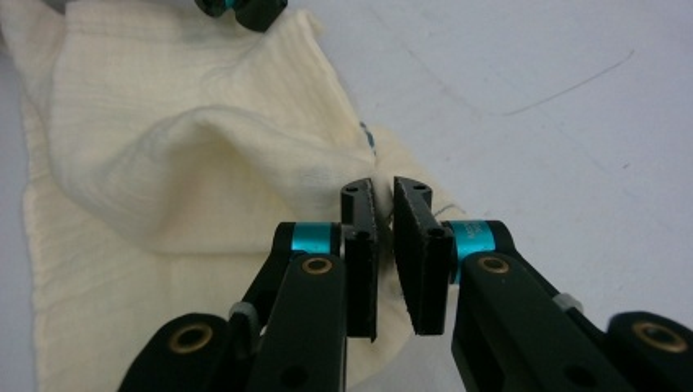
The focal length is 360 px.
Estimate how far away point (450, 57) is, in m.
0.22
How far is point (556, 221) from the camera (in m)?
0.17
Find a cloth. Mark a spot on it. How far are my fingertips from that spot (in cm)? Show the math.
Where the fingertips would meet: pixel (374, 216), depth ≈ 11.2 cm
Cloth: pixel (198, 142), depth ≈ 12.2 cm
Ahead = object depth - fingertip depth = 12.2 - 11.2 = 1.0 cm
Right of the fingertips ≈ -6.0 cm
Down from the fingertips ≈ -2.5 cm
Total distance = √(ahead² + right² + down²) = √(1.0² + (-6.0)² + (-2.5)²) = 6.6 cm
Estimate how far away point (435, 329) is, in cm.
8.0
